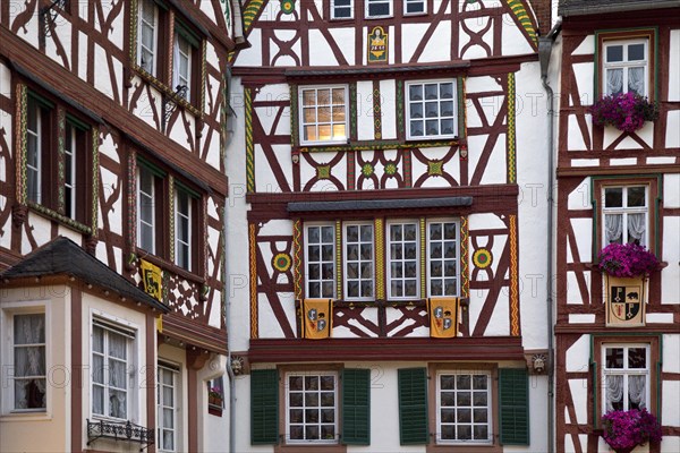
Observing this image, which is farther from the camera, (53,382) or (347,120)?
(347,120)

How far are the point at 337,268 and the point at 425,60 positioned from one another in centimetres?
405

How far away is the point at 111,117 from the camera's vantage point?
1883cm

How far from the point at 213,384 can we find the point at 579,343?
6245 mm

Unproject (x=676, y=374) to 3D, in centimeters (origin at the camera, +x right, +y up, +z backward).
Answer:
(556, -245, -2655)

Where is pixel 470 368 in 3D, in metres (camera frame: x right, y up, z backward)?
(2.29, -2.49, -28.11)

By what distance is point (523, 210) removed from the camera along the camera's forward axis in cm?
2789

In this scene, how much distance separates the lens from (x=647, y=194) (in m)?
27.1

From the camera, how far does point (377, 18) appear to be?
28.9 metres

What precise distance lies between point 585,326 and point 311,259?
16.6 ft

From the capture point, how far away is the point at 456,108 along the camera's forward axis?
28.5 metres

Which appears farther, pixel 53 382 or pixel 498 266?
pixel 498 266

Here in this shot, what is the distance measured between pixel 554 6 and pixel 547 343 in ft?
19.5

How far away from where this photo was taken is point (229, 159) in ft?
94.9

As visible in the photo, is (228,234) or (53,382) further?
(228,234)

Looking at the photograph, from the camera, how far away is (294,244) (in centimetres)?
2847

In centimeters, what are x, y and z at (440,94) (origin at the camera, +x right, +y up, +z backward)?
(179, 236, -2862)

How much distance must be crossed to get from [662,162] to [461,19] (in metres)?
4.52

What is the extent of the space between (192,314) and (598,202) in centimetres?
876

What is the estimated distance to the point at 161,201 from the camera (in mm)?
20750

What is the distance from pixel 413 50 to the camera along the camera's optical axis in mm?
28703
